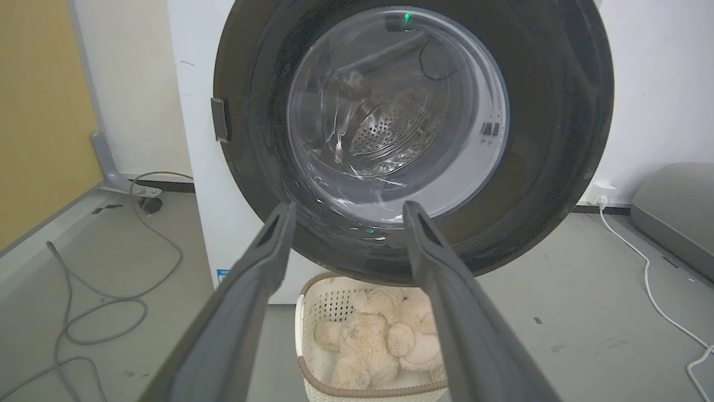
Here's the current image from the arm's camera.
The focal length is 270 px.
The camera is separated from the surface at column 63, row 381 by forty-eight centimetres.
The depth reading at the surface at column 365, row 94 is forty-six centimetres.
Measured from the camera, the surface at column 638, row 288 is eighty-eight centimetres away.
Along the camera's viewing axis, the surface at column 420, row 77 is forty-five centimetres out.
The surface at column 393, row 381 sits fifty-two centimetres from the camera.
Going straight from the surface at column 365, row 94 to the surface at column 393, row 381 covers fifty-four centimetres.
